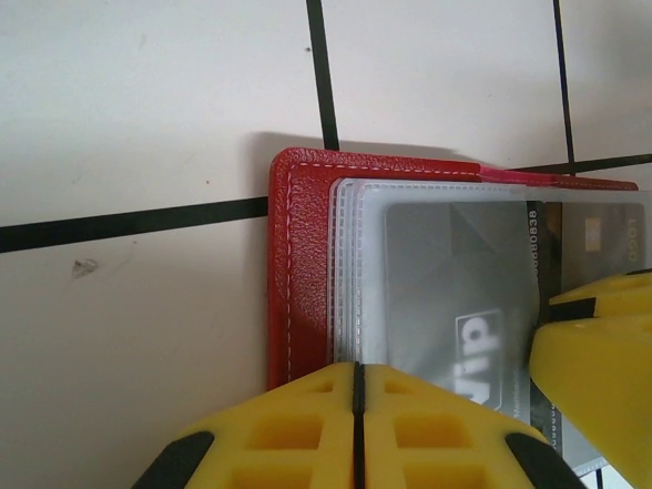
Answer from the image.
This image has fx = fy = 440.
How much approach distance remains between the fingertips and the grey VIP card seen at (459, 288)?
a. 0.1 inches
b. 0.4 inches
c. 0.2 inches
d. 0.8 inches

d

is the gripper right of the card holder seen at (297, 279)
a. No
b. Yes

b

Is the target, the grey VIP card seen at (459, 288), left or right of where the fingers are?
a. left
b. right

b

